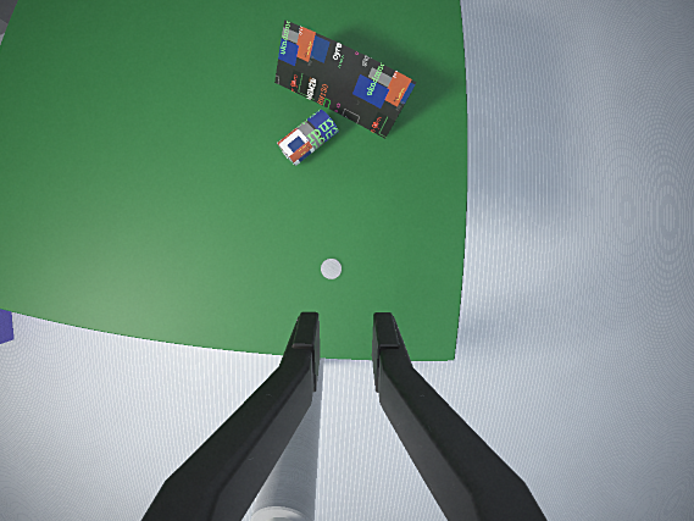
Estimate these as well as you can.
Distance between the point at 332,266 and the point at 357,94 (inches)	7.5 inches
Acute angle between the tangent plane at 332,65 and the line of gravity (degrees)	27°
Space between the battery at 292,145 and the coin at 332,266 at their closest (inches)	4.3 inches
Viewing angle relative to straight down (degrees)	4°
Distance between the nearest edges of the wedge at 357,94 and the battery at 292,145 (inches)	0.6 inches
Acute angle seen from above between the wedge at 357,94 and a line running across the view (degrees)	29°
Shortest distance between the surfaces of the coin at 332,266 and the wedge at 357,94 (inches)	5.9 inches
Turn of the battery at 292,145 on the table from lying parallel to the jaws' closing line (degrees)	40°
